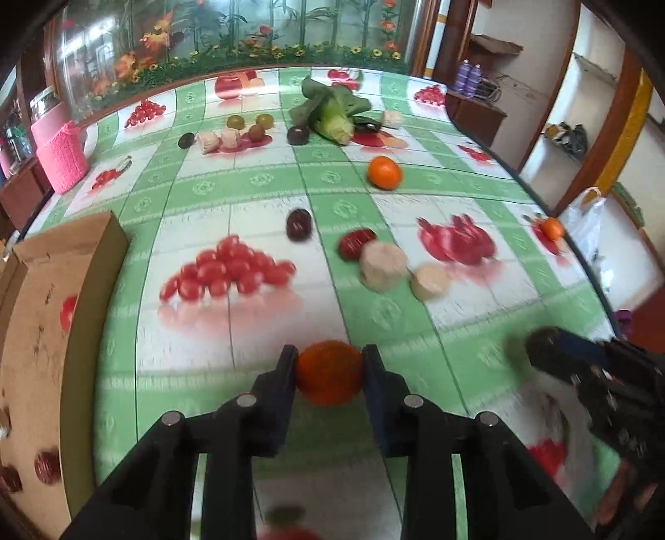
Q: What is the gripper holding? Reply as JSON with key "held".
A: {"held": "a round orange fruit"}
Q: Could you estimate how far the orange tangerine @ (329, 380) is from the camera? I need it in mm. Reply in plain English.
A: The camera sees the orange tangerine @ (329, 380) at a depth of 99 mm.
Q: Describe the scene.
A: A black gripper holds a round orange fruit over a table with a green and white checked cloth printed with fruit. Other small fruits, pale round pieces and a leafy green item are scattered across the table, with a cardboard box on the left. Shelves and a decorated glass panel are in the background.
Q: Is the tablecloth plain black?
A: No, it is a green and white checked tablecloth with fruit pictures.
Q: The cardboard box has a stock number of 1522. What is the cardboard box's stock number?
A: The cardboard box's stock number is 1522.
